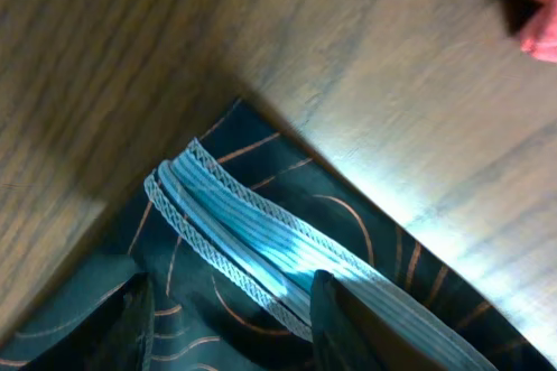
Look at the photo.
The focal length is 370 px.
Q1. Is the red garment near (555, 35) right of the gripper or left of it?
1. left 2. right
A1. 2. right

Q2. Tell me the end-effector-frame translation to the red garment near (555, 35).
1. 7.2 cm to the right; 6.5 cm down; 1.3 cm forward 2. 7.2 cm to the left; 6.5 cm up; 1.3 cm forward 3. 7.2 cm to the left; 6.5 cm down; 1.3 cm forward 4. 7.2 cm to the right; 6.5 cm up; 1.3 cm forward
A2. 4. 7.2 cm to the right; 6.5 cm up; 1.3 cm forward

